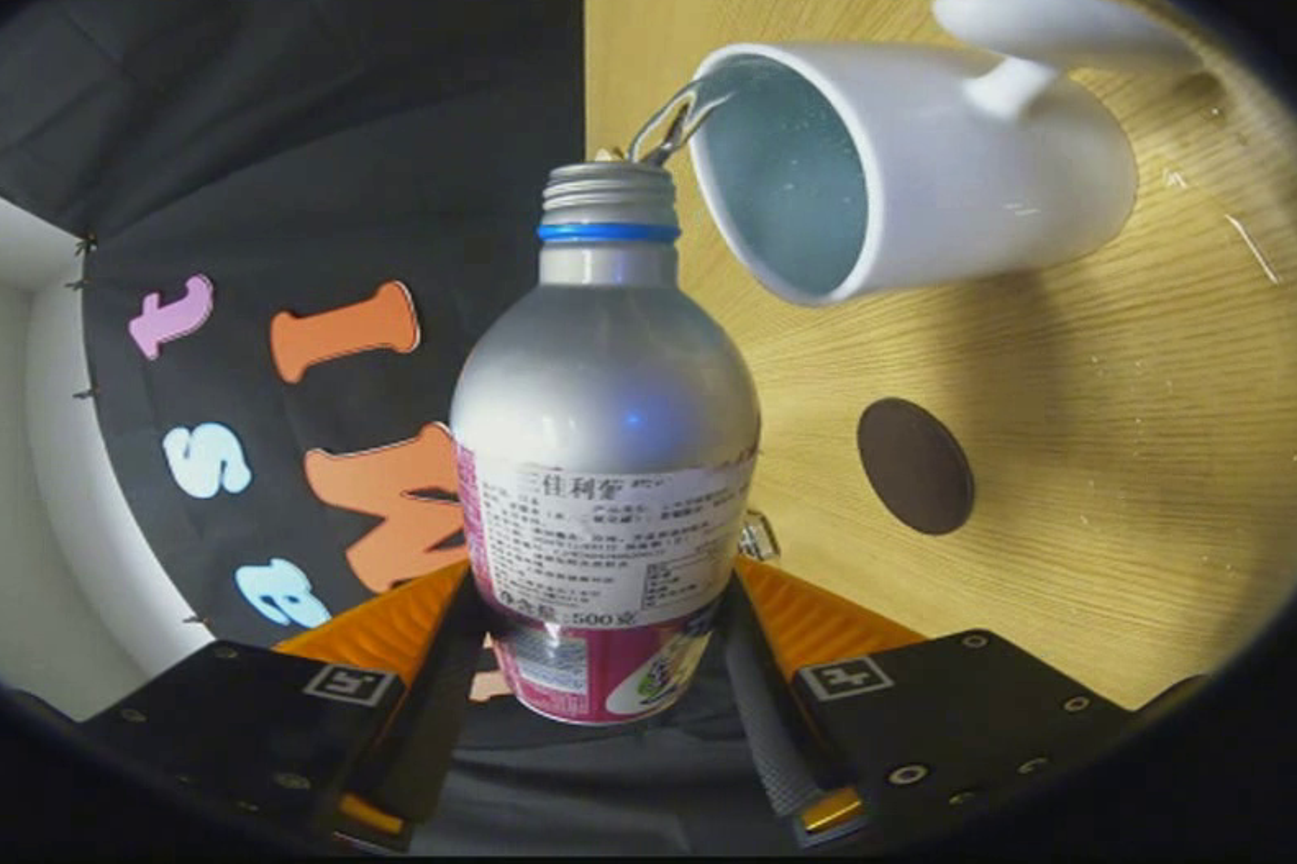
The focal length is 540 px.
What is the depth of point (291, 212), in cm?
89.9
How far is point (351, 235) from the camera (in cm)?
93.0
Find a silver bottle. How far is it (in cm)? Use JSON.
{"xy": [602, 399], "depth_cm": 9.1}
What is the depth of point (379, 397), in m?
0.946
